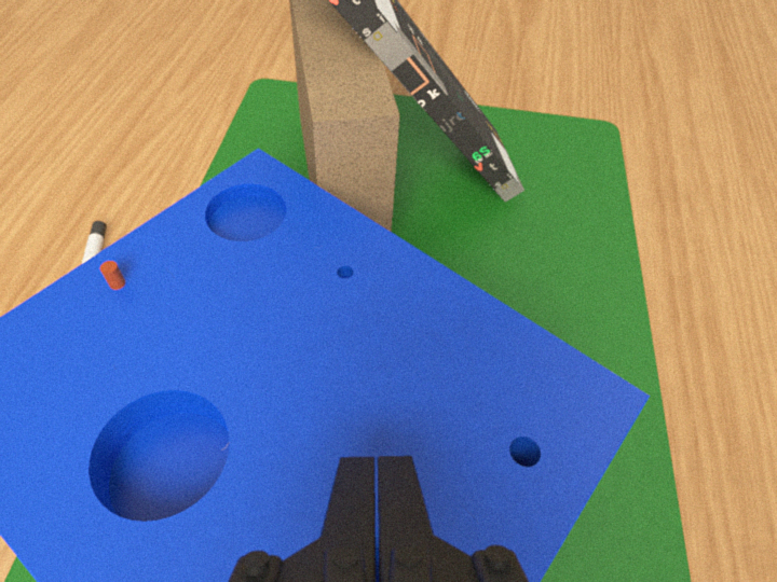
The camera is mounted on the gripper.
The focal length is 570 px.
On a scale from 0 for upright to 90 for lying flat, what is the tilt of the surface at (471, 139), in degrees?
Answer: 0°.
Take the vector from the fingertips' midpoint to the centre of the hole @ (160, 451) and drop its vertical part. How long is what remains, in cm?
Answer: 6.7 cm.
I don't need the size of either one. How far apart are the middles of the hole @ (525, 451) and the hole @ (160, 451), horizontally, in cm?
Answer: 11.1 cm.
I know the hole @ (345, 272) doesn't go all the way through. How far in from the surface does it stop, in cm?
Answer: 0.6 cm.
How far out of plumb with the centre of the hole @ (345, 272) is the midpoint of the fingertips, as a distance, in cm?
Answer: 9.2 cm.
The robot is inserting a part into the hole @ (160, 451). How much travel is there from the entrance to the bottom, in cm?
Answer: 1.7 cm.
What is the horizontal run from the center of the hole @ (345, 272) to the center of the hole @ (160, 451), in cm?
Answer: 8.8 cm.
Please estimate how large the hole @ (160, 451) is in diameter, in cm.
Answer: 4.1 cm.
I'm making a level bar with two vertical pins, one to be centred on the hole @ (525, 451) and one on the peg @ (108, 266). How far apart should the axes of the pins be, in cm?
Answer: 15.3 cm.
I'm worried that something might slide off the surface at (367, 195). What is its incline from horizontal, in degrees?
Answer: 90°.
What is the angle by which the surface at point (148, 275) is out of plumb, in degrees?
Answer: 90°.
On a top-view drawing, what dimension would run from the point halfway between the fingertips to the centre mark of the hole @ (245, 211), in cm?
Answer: 13.2 cm.
